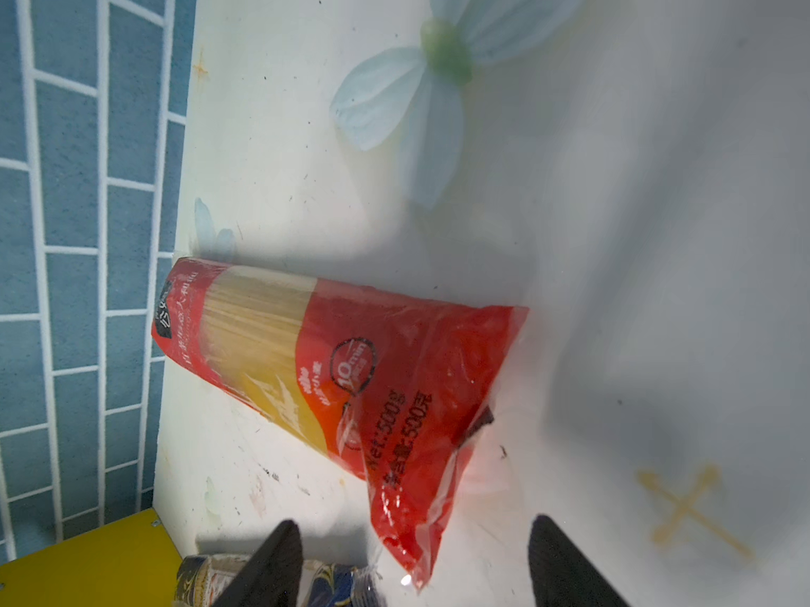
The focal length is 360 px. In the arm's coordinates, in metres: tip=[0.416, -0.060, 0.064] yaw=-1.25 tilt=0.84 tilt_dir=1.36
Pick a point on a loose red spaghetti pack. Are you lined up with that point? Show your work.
Loose red spaghetti pack: pixel (332, 373)
Spot straight below the gripper: (466, 493)
Offset right in the picture ≈ -0.044 m
Offset up in the picture ≈ 0.033 m
Picture right, in the arm's axes = (cos(yaw), sin(yaw)) = (cos(-1.25), sin(-1.25)) = (0.315, -0.949)
Picture up, in the arm's axes = (-sin(yaw), cos(yaw)) = (0.949, 0.315)
Move = offset right × picture right + offset up × picture up = -0.044 × (0.315, -0.949) + 0.033 × (0.949, 0.315) = (0.017, 0.052) m
Goal = tip + move = (0.416, -0.060) + (0.017, 0.052) = (0.433, -0.008) m
Length of the move = √(0.017² + 0.052²) = 0.055 m
Lined up (within 0.02 m)? 0.055 ≥ 0.02, so no
